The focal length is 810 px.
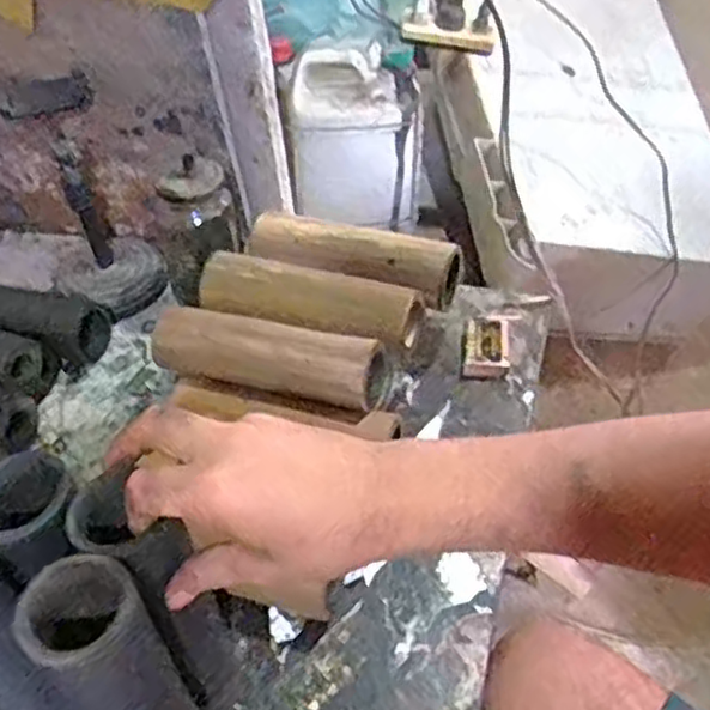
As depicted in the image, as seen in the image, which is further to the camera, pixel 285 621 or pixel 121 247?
pixel 121 247

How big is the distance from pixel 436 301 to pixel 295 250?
0.124m

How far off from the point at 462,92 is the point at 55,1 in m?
0.665

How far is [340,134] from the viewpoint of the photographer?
98.6cm

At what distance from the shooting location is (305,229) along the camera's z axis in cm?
67.4

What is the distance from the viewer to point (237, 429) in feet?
1.221

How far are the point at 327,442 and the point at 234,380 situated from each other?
0.810 feet

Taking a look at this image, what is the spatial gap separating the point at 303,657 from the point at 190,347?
23.7 centimetres

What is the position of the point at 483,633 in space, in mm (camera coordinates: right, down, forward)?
(81, 176, 522)

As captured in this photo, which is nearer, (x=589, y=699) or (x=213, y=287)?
(x=589, y=699)

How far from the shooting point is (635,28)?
1.174 metres

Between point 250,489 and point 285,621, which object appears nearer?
point 250,489

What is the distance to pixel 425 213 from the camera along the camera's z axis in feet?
3.704

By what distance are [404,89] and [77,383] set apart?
21.48 inches

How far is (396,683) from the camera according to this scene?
50.5cm

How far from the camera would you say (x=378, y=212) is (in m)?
1.058

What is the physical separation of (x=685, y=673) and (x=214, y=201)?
0.825 m

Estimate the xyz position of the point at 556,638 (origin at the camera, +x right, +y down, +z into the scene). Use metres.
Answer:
(0.137, 0.193, 0.564)

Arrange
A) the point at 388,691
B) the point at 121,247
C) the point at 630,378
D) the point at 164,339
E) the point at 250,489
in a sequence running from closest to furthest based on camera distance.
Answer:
the point at 250,489 < the point at 388,691 < the point at 164,339 < the point at 121,247 < the point at 630,378

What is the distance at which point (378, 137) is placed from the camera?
987 mm

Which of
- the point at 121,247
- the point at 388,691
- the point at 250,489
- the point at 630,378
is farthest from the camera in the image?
the point at 630,378

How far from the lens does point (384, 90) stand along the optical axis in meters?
0.989

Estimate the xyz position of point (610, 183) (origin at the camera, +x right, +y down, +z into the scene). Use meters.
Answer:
(0.313, -0.211, 1.004)
